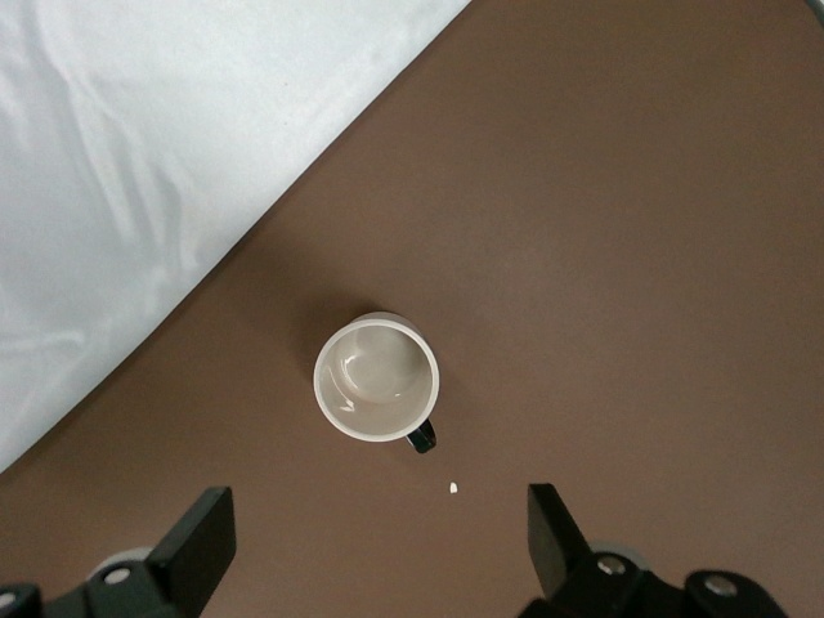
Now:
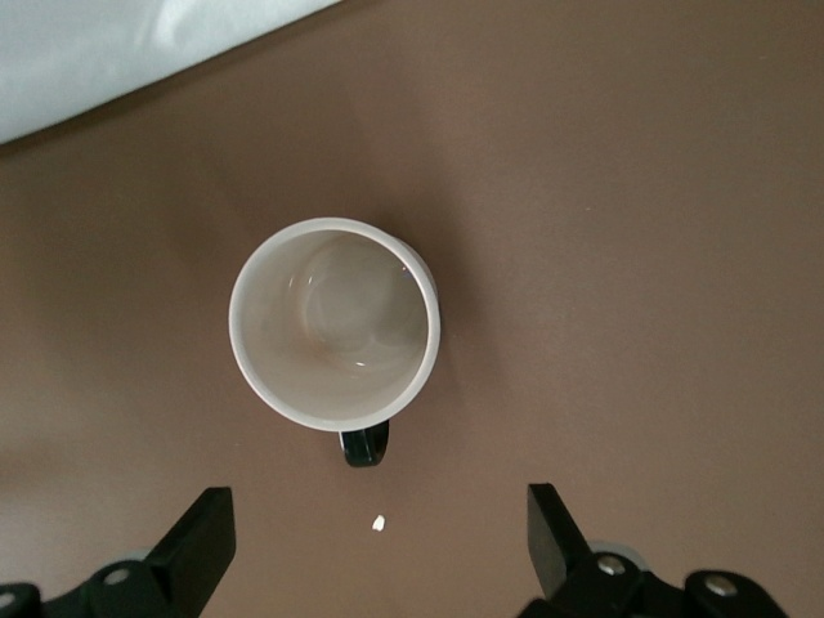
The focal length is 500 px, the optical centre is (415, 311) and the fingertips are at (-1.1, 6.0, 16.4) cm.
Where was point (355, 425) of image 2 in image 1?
[408, 430]
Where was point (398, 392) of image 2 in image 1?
[426, 401]
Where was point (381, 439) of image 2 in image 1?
[430, 431]
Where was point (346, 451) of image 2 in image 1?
[414, 444]
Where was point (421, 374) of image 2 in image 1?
[434, 385]
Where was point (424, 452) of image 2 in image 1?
[460, 429]
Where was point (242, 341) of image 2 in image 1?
[329, 411]
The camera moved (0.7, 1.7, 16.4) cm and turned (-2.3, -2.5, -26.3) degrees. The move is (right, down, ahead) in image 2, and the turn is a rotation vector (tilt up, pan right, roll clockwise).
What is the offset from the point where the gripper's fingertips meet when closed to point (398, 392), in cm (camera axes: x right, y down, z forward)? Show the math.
In image 1: (426, 401)
Lens distortion: small, but the parallax is too slight for a reliable depth
Depth ≈ 23.0 cm
Right of the camera = (x − centre x) × depth ÷ focal length = (398 − 415) × 23.0 ÷ 500 = -0.8 cm
Down from the camera = (y − centre y) × depth ÷ focal length = (392 − 311) × 23.0 ÷ 500 = 3.7 cm
From the fingertips = (right, down, depth) − fingertips = (-0.8, 3.7, 23.0) − (-1.1, 6.0, 16.4) = (0.3, -2.3, 6.6) cm
Between the fingers? no
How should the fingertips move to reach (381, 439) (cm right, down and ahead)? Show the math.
In image 1: (430, 431)
Lens distortion: small
Corrected for the turn = (430, 431) rotated by (2.3, 2.5, 26.3) degrees = (401, 410)
Parallax in y = 410 − 439 = -29 px
Pixels from centre = 410 − 311 = 99 px
Depth = (focal length × move down − pixels from centre × move ahead) ÷ parallax = (500 × 1.7 − 99 × 16.4) ÷ (-29) = (850 − 1623.6) ÷ (-29) = -773.6 ÷ (-29) = 26.7 cm
Right of the camera = (x − centre x) × depth ÷ focal length = (381 − 415) × 26.7 ÷ 500 = -1.8 cm
Down from the camera = (y − centre y) × depth ÷ focal length = (439 − 311) × 26.7 ÷ 500 = 6.8 cm
From the fingertips = (right, down, depth) − fingertips = (-1.8, 6.8, 26.7) − (-1.1, 6.0, 16.4) = (-0.7, 0.8, 10.3) cm
Between the fingers? no
